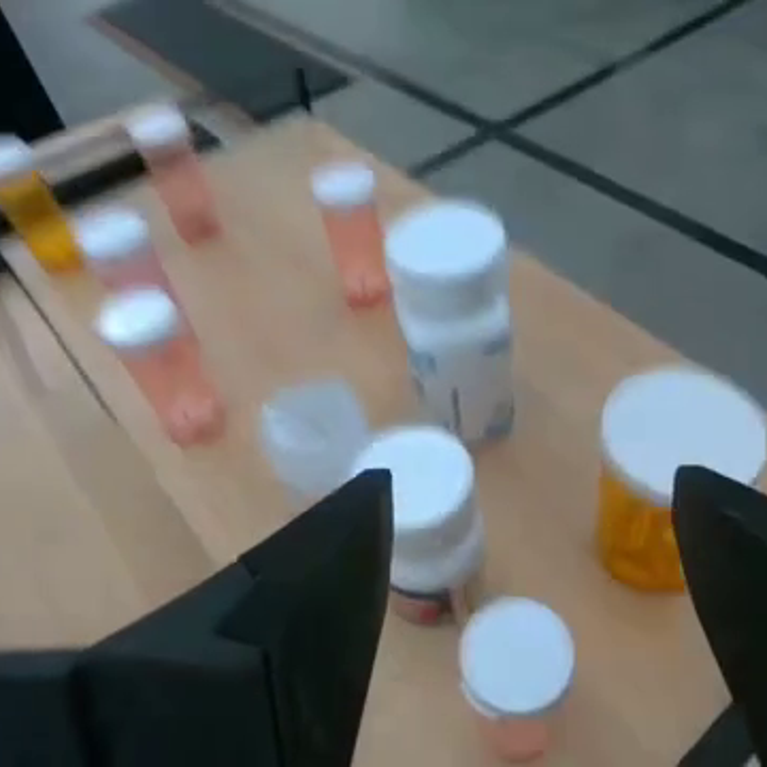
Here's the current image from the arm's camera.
(1) The small white-capped pink bottle at (156, 126) or the white cap at (514, 638) — which is the hand nearer to?
Solution: The white cap
(2) tool tip to the white bottle at (444, 241), in tool frame
No need to be exact.
Solution: 2 cm to the left, 2 cm up, 13 cm forward
(3) How much lateral travel brings the tool tip in line with the orange bottle at (141, 329)? No need to be exact.
Solution: 13 cm to the left
(4) The orange bottle at (141, 329): still ahead of the fingertips after they advance 5.8 cm in the direction they face?
Solution: Yes
